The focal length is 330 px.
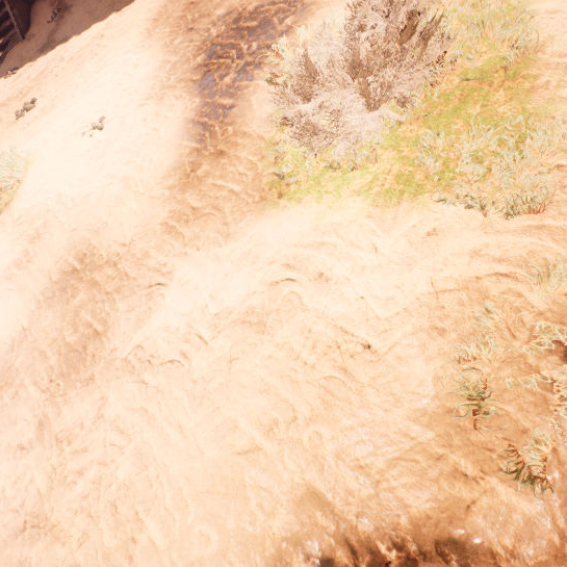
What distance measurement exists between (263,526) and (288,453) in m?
0.43

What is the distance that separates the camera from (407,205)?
2.37 meters

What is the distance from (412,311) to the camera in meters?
2.11

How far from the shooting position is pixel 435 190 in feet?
7.41

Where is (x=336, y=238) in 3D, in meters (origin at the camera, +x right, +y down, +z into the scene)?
(0.41, -0.35, 2.53)

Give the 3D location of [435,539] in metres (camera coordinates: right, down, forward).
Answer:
(0.76, 1.28, 1.67)

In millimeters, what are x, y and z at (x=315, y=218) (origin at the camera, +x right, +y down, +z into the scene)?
(263, -523, 2658)

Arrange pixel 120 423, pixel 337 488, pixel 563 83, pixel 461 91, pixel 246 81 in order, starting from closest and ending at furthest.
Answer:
pixel 337 488
pixel 563 83
pixel 461 91
pixel 120 423
pixel 246 81

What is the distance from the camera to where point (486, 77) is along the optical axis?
2.42 m

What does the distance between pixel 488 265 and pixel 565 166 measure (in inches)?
31.0

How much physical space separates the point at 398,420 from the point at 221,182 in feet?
8.58

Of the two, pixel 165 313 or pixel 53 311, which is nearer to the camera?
pixel 165 313

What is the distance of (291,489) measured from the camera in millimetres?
2075

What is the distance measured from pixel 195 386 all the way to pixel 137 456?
70 centimetres

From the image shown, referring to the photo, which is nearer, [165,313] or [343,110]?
[343,110]

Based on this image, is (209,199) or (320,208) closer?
(320,208)

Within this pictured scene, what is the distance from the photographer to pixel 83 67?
21.9 feet

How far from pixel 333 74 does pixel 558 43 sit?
5.30ft

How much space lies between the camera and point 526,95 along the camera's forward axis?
2236 millimetres

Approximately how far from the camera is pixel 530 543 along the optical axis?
1507mm

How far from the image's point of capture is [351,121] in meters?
2.32

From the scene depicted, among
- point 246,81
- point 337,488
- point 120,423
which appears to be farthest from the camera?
point 246,81

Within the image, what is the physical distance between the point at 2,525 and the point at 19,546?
1.08 ft
